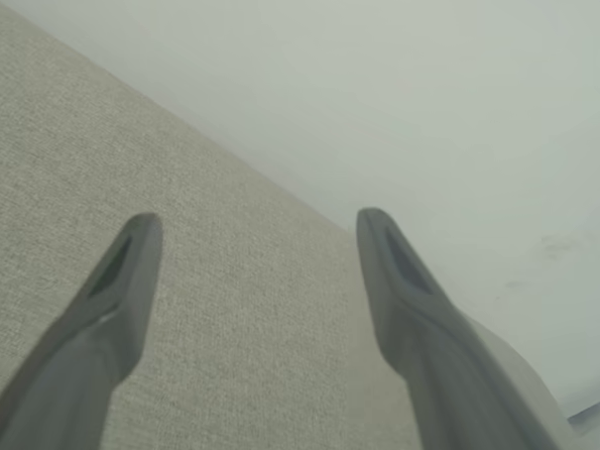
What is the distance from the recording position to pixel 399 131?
682 mm

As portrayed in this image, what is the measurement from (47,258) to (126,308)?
0.182 metres

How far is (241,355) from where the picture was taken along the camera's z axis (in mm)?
292

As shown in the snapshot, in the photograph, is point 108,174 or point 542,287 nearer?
point 108,174

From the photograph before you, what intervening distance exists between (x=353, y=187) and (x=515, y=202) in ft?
0.875

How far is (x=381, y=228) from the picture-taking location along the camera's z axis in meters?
0.096

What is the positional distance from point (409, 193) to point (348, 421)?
1.575 feet

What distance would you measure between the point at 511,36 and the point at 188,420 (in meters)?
0.595

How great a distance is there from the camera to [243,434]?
259 mm

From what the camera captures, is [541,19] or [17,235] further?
[541,19]

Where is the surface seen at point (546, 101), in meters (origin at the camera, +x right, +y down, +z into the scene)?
(0.340, -0.171, 0.677)

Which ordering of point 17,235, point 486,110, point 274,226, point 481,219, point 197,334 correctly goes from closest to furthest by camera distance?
1. point 17,235
2. point 197,334
3. point 274,226
4. point 486,110
5. point 481,219

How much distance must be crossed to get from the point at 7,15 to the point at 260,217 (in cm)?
26.0

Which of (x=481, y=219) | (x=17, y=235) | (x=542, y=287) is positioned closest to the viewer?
(x=17, y=235)

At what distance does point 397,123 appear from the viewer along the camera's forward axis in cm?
67.4

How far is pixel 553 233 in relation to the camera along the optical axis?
83.5cm

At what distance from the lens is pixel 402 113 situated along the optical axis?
665mm

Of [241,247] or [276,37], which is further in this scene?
[276,37]

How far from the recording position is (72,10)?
0.535 meters

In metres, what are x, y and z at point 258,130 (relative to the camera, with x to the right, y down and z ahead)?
(-0.056, -0.128, 0.657)

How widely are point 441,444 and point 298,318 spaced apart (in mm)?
292

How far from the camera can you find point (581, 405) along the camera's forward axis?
1195 millimetres

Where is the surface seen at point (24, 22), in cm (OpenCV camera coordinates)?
(-22.7, -16.6, 38.2)
